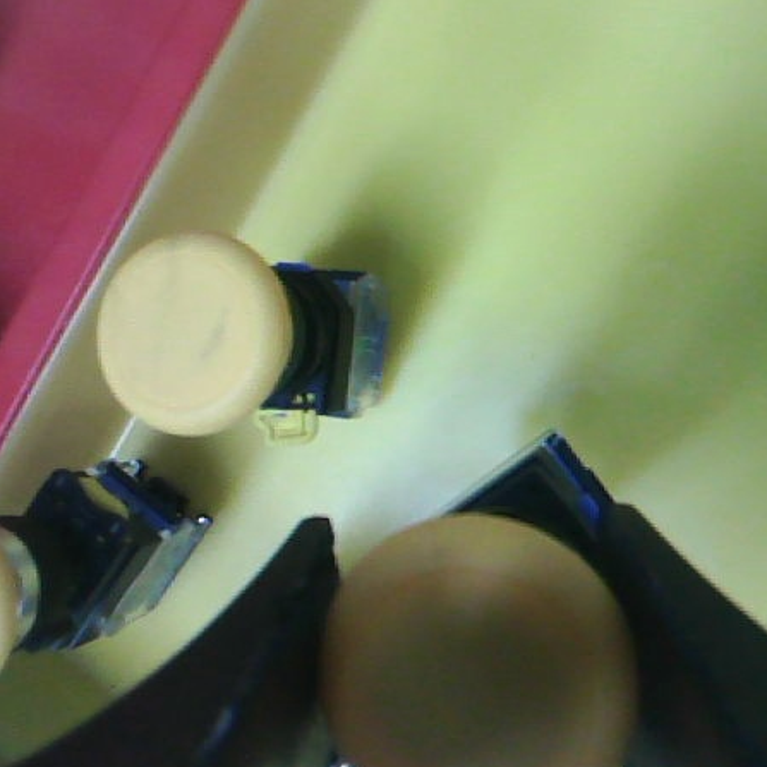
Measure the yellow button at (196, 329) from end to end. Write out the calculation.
Physical size ≈ 3.8 cm
Edge pixels: (122, 404), (263, 263)
Size in pixels = √((263 - 122)² + (404 - 263)²) = 199 px
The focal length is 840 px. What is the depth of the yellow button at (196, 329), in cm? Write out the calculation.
Depth = focal length · physical size / size in pixels = 840 · 3.8 / 199 = 16.0 cm
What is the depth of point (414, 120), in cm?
23.3
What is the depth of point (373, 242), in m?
0.234
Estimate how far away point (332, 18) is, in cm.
23.3
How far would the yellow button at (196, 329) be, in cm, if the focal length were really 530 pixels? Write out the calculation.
Depth = focal length · physical size / size in pixels = 530 · 3.8 / 199 = 10.1 cm
